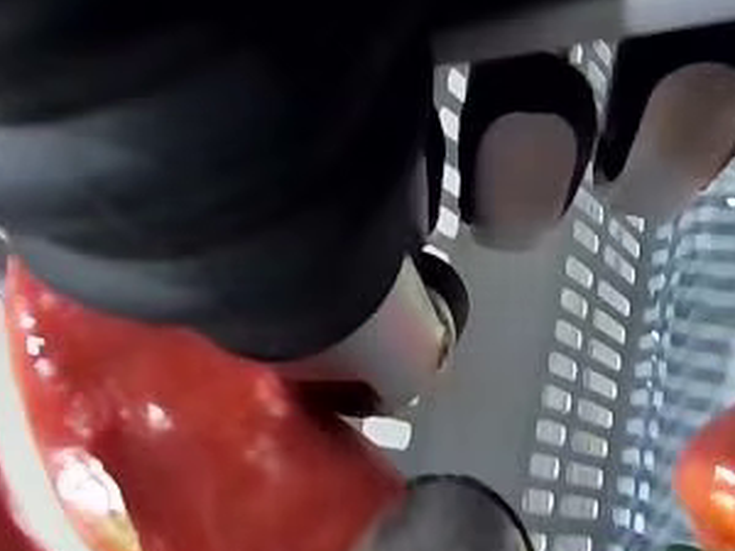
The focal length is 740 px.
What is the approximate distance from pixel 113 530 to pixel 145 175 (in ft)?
0.245

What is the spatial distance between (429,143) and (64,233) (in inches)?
1.70

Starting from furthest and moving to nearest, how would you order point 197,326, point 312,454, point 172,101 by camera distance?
1. point 312,454
2. point 197,326
3. point 172,101

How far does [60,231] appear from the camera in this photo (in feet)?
0.205

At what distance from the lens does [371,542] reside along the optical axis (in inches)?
3.53

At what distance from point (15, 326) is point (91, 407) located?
0.017 m

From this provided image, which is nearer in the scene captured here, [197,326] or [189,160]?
[189,160]

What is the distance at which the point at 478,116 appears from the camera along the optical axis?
100 mm

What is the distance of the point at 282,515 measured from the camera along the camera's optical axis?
10.6 centimetres

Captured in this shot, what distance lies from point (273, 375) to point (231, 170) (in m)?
0.058

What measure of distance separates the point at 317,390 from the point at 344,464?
0.037ft

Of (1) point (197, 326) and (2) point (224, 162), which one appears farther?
(1) point (197, 326)

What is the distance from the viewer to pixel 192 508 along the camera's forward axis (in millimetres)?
110

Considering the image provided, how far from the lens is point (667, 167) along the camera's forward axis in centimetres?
10.7

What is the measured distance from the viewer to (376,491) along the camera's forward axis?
0.105m

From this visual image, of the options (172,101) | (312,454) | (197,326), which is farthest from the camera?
(312,454)

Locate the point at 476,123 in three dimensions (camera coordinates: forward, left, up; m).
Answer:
(0.101, -0.015, 0.021)

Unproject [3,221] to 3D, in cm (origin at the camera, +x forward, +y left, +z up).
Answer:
(6.3, 3.1, 0.5)

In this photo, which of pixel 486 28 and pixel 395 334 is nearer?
pixel 486 28

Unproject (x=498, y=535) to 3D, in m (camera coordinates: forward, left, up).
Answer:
(0.091, -0.016, -0.031)

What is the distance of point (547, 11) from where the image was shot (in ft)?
0.224

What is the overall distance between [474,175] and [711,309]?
0.936 feet

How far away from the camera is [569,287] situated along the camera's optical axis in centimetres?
31.8
